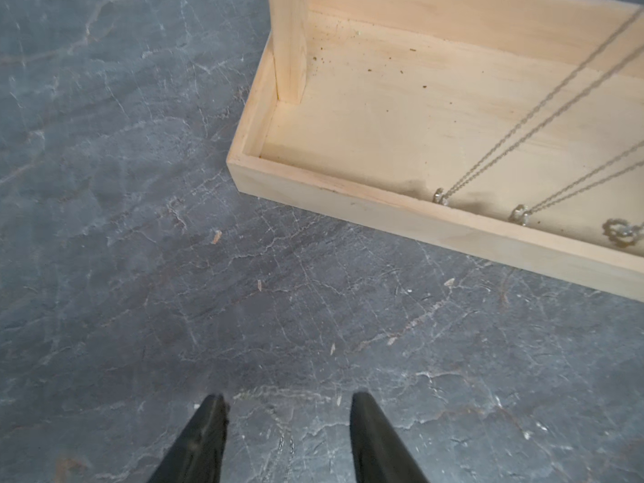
alignment move for the jewelry display stand at pixel (337, 186)? No need to be exact. Reply in plain English.
Answer: You point straight at the jewelry display stand at pixel (337, 186) after moving 0.03 meters right and 0.04 meters up.
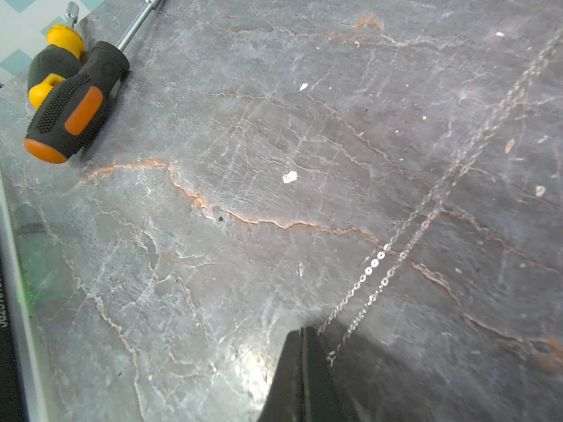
alignment move for the screwdriver at pixel (73, 111)? No need to be exact. Reply in plain English.
Answer: You point straight at the screwdriver at pixel (73, 111) after moving 0.16 meters left and 0.07 meters up.
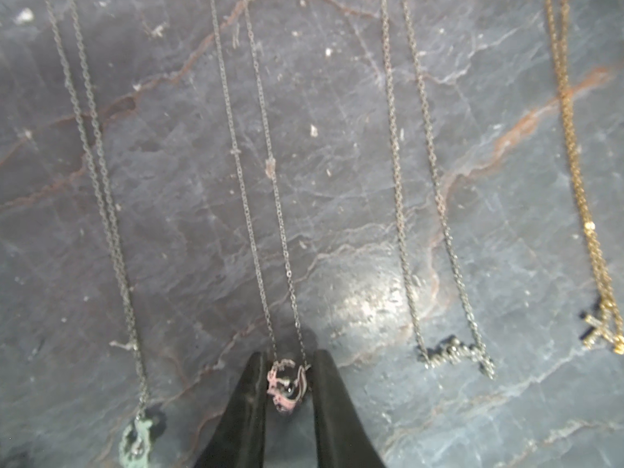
alignment move for the gold cross at pixel (603, 333)? No need to be exact. Reply in plain English.
Answer: You point straight at the gold cross at pixel (603, 333) after moving 0.12 meters right and 0.00 meters up.
